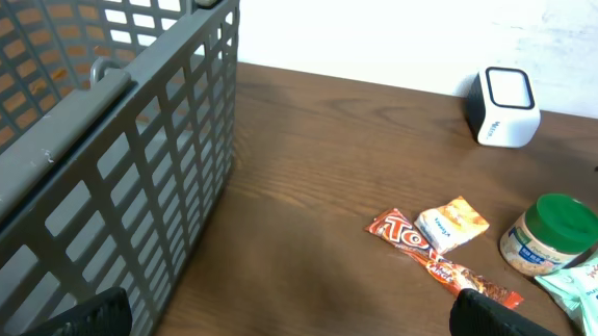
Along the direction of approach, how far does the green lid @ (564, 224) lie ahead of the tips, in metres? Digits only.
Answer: 0.228
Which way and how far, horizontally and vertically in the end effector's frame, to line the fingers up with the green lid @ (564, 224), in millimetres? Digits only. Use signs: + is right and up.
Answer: +290, -117
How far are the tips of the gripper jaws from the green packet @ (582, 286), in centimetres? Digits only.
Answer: 43.1
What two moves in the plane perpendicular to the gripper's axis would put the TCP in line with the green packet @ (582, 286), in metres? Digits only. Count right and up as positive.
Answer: +0.325, -0.188
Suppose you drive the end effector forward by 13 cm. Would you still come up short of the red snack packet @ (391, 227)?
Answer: yes
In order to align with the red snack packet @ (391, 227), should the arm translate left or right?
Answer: right
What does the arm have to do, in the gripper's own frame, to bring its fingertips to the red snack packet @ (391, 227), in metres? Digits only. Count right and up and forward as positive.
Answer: +0.126, -0.153, +0.279
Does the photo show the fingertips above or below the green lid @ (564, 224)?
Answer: below
